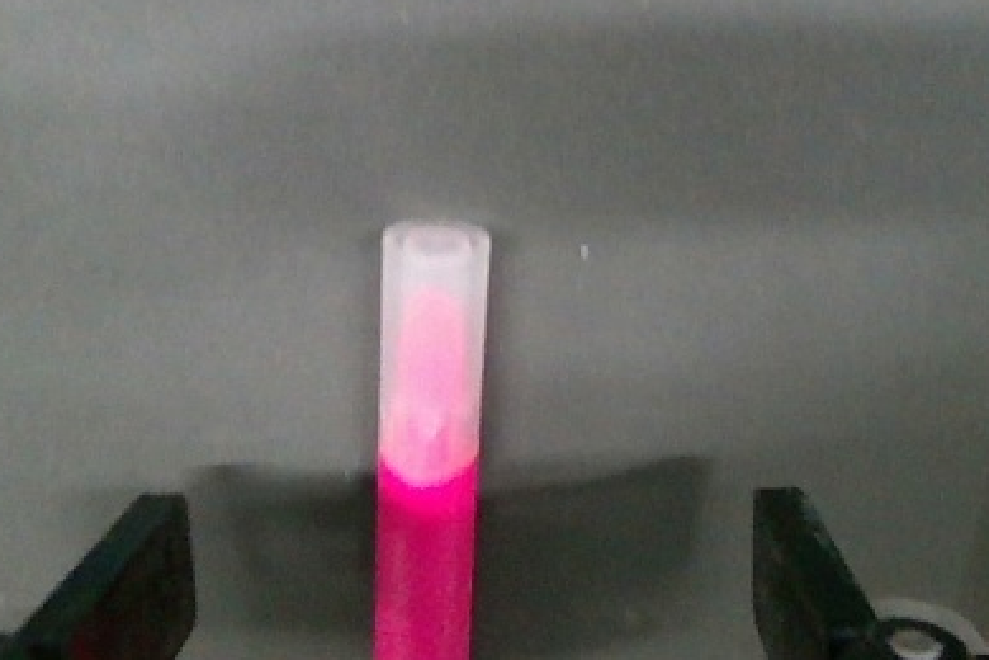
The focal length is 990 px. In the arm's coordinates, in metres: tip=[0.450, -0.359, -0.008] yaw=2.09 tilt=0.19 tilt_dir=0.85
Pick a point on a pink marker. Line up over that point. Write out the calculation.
Pink marker: pixel (424, 582)
Spot straight below the gripper: (476, 558)
Error right in the picture ≈ -0.008 m
Error up in the picture ≈ 0.000 m
Picture right, in the arm's axes = (cos(yaw), sin(yaw)) = (cos(2.09), sin(2.09)) = (-0.496, 0.868)
Picture up, in the arm's axes = (-sin(yaw), cos(yaw)) = (-0.868, -0.496)
Move = error right × picture right + error up × picture up = -0.008 × (-0.496, 0.868) + 0.000 × (-0.868, -0.496) = (0.004, -0.007) m
Target = tip + move = (0.450, -0.359) + (0.004, -0.007) = (0.454, -0.366) m
Distance to move = √(0.004² + (-0.007)²) = 0.008 m
Lined up to begin with (within 0.02 m)? 0.008 < 0.02, so yes
